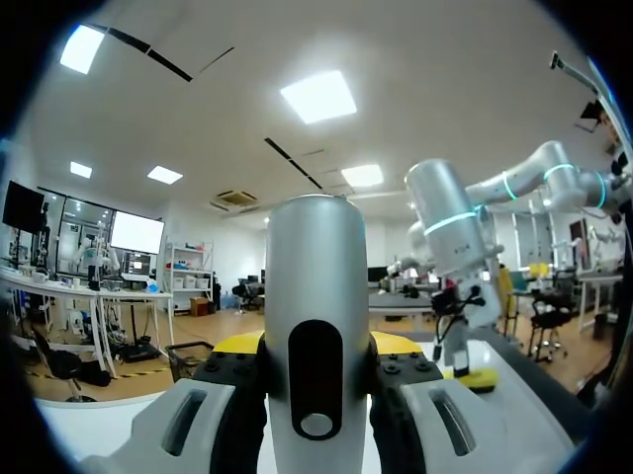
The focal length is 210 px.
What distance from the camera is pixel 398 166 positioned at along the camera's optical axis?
117.79 inches

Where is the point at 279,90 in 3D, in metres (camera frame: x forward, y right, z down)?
(1.581, -0.404, -1.481)

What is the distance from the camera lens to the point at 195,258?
14.596 ft

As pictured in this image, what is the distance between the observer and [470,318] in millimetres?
238

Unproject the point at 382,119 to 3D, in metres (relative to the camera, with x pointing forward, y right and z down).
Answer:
(2.004, 0.689, -1.416)

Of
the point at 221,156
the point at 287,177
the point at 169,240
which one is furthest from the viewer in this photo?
the point at 169,240

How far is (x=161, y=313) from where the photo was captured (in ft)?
10.735

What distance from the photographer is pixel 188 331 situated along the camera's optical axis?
2.616 m

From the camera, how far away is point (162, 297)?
56.71 inches

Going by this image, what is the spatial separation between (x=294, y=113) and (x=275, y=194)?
90.71 inches

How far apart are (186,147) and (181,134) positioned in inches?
11.96

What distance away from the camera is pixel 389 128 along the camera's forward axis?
7.013 ft

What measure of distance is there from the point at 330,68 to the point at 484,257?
6.242 feet

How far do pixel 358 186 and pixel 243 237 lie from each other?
357.7 centimetres

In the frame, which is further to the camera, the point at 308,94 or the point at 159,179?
the point at 159,179

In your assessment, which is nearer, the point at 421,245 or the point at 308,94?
the point at 421,245

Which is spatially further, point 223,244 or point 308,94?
point 223,244

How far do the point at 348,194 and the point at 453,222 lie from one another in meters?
3.960

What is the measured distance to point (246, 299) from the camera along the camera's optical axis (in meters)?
4.964

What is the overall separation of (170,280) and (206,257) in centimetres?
129.0

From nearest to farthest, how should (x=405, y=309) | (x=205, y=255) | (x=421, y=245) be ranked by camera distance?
(x=421, y=245), (x=405, y=309), (x=205, y=255)

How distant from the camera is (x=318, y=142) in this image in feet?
8.169

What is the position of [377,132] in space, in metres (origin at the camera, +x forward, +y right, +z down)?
(2.241, 0.682, -1.369)
